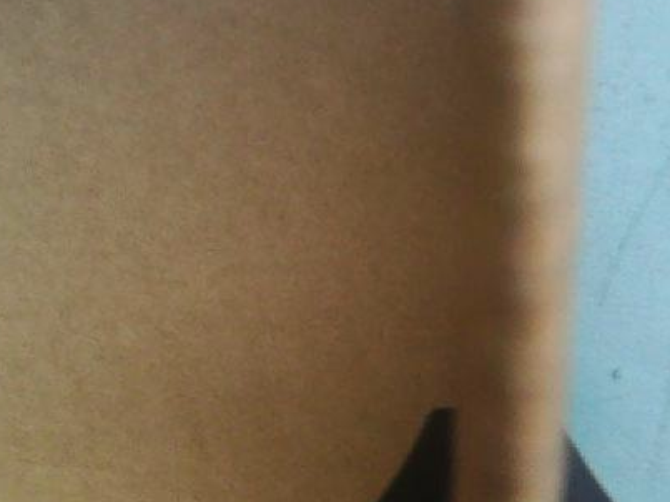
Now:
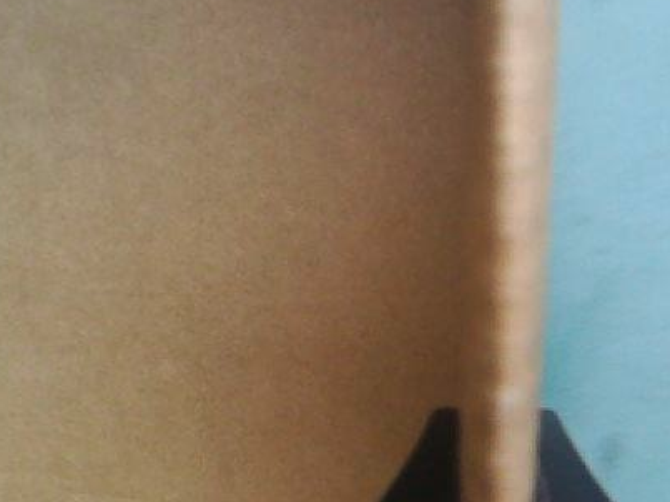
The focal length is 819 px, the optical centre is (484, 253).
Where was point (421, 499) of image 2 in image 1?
on the gripper
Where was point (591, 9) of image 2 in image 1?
out of view
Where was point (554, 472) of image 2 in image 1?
on the gripper
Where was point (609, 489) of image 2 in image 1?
out of view
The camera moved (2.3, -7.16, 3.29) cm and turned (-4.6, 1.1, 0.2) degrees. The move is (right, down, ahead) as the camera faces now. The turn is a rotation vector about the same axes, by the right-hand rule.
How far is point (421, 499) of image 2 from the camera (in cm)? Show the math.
Match in image 1: it moves with the camera, so can't triangulate
Depth by eye ≈ 9.1 cm
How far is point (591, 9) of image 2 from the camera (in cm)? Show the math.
Match in image 1: out of view, so can't triangulate
Depth by eye ≈ 26.8 cm
